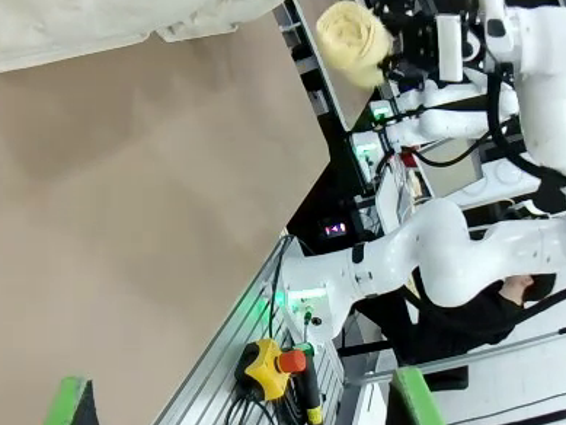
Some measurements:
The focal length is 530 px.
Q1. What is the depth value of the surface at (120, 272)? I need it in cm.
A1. About 43.3 cm from the camera.

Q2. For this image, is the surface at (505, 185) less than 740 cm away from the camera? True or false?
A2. true

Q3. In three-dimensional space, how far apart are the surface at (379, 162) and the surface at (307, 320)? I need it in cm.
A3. Just about 124.1 cm.

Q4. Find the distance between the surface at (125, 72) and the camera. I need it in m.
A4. Estimated at 0.525 m.

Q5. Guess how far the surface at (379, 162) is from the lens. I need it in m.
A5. Close to 2.182 m.

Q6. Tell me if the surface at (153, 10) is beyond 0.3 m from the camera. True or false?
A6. true

